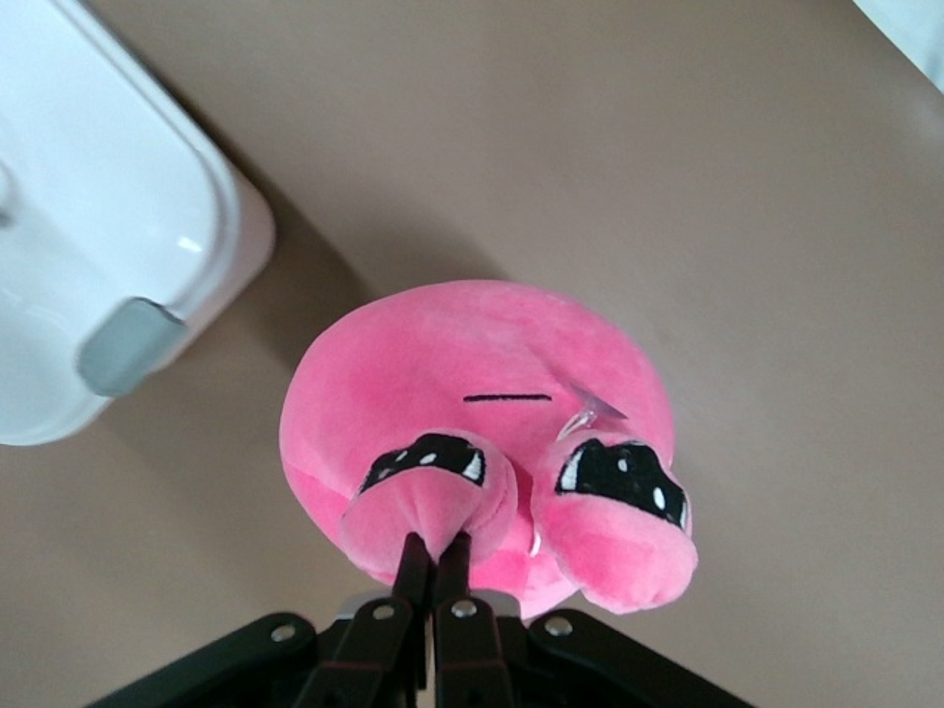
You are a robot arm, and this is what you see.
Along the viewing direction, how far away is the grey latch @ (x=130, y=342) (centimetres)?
about 34.5 centimetres

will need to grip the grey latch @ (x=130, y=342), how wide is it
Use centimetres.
about 4.0 centimetres

